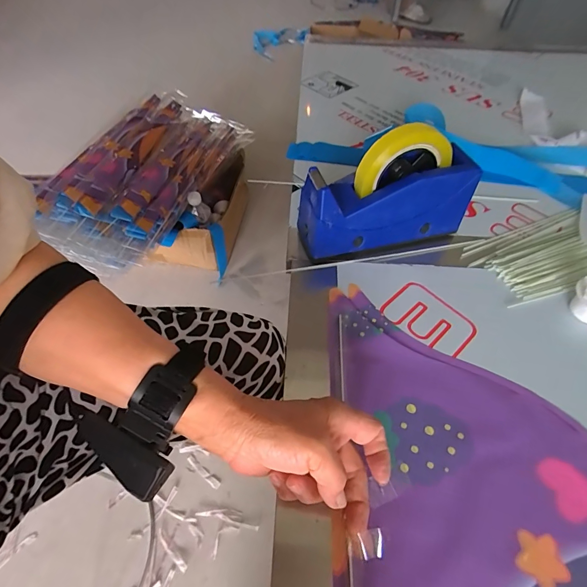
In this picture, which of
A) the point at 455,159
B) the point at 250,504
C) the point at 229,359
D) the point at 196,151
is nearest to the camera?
the point at 229,359

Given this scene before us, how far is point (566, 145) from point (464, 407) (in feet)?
1.714

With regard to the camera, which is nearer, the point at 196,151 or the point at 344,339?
the point at 344,339

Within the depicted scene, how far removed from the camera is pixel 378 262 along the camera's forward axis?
44.1 centimetres

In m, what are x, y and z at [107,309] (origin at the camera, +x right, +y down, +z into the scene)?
(-0.130, 0.011, 0.247)

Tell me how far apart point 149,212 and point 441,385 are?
660mm

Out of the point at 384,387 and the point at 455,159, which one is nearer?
the point at 384,387

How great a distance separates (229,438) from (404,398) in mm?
179

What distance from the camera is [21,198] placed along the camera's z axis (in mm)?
225

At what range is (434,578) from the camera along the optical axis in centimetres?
26.1

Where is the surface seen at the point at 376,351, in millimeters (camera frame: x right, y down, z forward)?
(86, 60, 368)

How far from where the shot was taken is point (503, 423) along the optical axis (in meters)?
0.326

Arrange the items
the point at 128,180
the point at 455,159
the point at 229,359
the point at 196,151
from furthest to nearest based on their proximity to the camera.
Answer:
the point at 196,151 > the point at 128,180 > the point at 455,159 > the point at 229,359

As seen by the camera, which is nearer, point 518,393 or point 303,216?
point 518,393

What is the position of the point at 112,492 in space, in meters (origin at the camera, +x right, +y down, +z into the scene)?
(-0.350, 0.384, 0.684)

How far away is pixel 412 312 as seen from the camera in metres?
0.398

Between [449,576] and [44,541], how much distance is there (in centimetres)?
71.0

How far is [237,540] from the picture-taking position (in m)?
0.644

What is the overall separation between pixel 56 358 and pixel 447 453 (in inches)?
12.47

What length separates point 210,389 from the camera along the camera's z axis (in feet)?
0.805

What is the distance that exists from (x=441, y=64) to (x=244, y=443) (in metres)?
0.891

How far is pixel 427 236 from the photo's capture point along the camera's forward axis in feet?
1.495

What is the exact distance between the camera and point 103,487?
27.10 inches
